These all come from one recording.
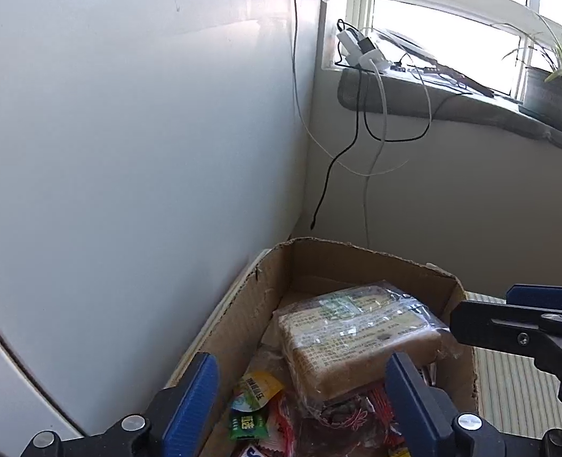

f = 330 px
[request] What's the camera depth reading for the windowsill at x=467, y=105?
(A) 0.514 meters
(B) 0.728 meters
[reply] (A) 0.514 meters
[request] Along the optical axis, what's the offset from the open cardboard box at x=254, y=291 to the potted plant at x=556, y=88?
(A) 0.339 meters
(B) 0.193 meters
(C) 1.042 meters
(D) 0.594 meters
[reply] (B) 0.193 meters
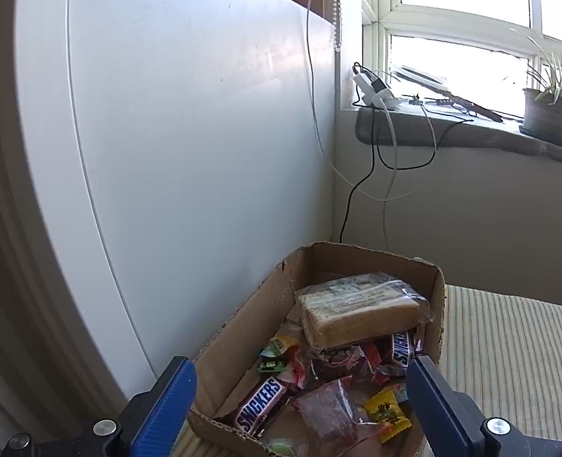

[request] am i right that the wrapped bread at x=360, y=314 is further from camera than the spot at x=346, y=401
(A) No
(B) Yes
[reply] (B) Yes
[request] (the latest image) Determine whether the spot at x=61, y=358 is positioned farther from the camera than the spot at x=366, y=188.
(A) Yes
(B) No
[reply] (B) No
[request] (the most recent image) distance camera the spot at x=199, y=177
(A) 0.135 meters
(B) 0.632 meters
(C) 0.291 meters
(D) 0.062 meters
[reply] (C) 0.291 meters
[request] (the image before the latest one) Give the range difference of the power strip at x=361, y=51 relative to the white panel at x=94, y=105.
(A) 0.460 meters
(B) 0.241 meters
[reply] (A) 0.460 meters
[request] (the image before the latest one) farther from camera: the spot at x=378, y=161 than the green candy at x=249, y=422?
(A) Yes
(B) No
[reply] (A) Yes
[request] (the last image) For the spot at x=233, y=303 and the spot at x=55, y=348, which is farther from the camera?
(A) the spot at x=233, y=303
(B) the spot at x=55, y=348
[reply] (A) the spot at x=233, y=303
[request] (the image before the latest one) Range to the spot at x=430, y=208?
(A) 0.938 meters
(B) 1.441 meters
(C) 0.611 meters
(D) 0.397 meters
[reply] (C) 0.611 meters
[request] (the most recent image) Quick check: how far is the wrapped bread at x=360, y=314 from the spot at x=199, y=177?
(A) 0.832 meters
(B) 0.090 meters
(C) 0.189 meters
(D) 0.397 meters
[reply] (C) 0.189 meters
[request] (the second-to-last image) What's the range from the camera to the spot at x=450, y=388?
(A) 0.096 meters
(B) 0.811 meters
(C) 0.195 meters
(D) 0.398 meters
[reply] (C) 0.195 meters
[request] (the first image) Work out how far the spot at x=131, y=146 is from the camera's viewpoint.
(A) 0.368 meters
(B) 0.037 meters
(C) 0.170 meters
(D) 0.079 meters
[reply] (C) 0.170 meters
